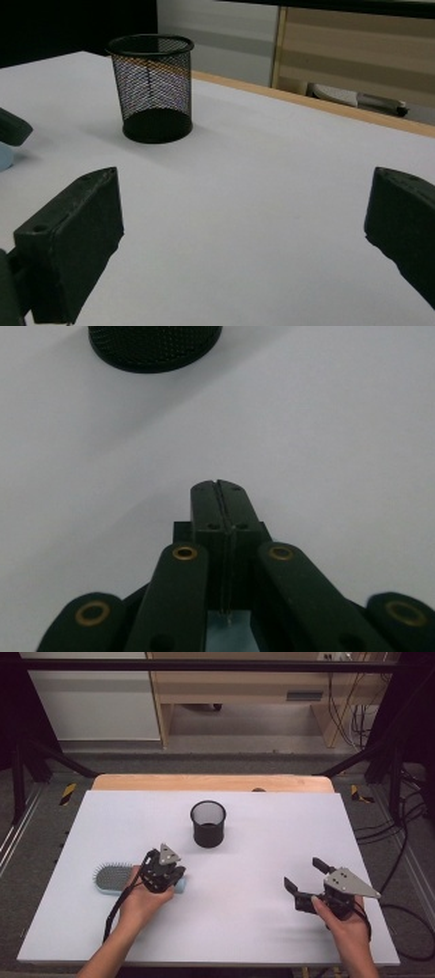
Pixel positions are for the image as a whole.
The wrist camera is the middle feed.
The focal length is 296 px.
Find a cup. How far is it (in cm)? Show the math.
Location: (157, 346)
Edge pixels: (94, 349), (210, 349)
Span in pixels = 210 − 94 = 116 px
Actual span ≈ 6.7 cm
Distance = focal length × actual span / span in pixels = 296 × 6.7 / 116 = 17.1 cm
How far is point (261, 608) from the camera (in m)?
0.07
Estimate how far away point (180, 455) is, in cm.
14.2
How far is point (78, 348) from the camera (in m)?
0.18
